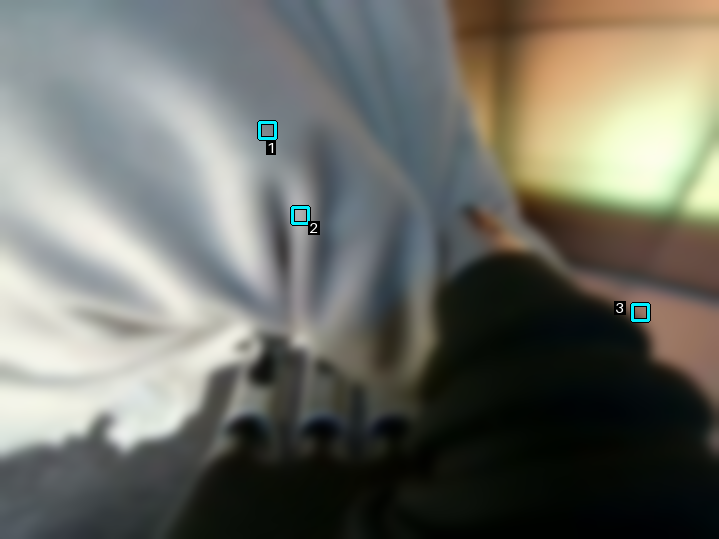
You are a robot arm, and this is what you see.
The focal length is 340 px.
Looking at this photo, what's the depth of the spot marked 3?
873 mm
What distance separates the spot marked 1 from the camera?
61 mm
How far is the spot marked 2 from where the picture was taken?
64 mm
